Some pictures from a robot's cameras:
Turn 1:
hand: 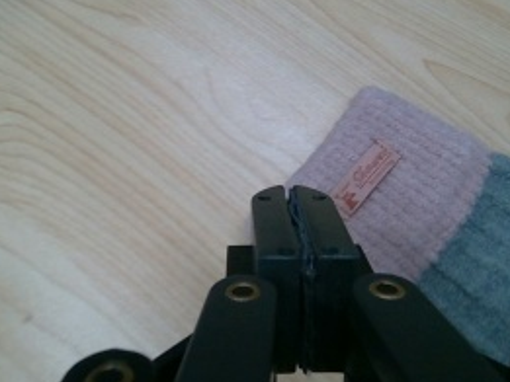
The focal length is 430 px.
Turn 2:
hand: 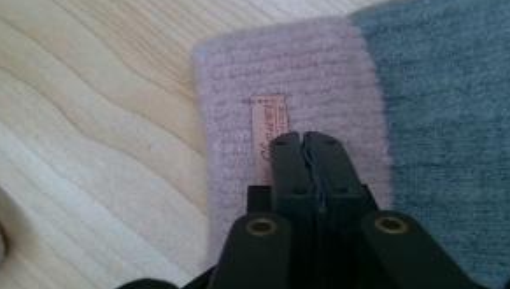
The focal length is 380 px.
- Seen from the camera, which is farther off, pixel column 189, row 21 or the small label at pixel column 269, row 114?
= pixel column 189, row 21
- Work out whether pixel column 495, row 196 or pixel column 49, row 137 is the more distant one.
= pixel column 49, row 137
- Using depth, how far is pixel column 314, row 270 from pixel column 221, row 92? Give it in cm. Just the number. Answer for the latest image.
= 7.1
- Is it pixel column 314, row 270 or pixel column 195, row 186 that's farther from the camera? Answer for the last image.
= pixel column 195, row 186
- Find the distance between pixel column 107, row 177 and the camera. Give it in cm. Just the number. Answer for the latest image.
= 13.0
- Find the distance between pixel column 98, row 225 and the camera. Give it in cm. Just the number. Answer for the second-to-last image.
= 16.8
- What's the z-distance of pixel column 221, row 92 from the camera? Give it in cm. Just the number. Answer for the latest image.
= 12.9
